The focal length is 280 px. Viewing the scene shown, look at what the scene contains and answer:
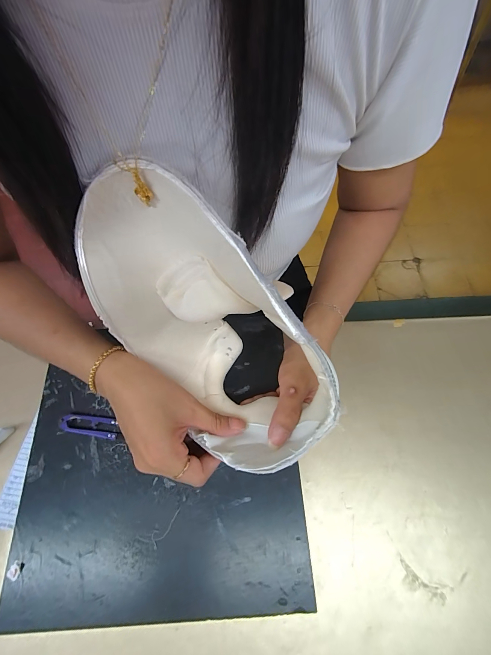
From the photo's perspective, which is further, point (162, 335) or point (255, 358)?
point (255, 358)

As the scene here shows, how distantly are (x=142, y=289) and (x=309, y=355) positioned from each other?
0.459ft

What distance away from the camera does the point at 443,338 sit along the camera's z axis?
1.223 ft

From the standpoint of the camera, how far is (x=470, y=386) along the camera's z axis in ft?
1.134

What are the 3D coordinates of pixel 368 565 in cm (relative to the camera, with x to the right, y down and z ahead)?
(12.5, 24.2, 28.3)

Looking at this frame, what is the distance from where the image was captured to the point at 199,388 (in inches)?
11.69

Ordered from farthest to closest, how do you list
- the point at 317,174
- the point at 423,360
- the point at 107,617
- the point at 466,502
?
the point at 423,360
the point at 466,502
the point at 107,617
the point at 317,174

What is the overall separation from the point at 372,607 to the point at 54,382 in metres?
0.423

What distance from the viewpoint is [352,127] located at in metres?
0.192

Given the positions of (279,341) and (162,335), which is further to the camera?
(279,341)

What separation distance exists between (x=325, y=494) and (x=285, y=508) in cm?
5.3

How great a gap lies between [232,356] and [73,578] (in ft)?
0.873

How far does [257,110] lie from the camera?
6.11 inches

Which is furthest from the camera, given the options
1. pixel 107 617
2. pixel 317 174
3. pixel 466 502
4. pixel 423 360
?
pixel 423 360

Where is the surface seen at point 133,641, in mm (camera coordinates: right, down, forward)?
(-108, 304, 269)

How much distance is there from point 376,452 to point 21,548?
387 millimetres

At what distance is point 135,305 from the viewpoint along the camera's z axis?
22.3 centimetres

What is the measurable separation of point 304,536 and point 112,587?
0.192m

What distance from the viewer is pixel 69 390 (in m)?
0.344

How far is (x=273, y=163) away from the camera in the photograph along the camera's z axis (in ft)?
0.588

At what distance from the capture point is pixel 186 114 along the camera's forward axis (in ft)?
0.538

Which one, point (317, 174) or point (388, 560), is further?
point (388, 560)

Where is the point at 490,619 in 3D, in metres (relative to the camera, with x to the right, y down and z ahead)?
(0.233, 0.278, 0.265)
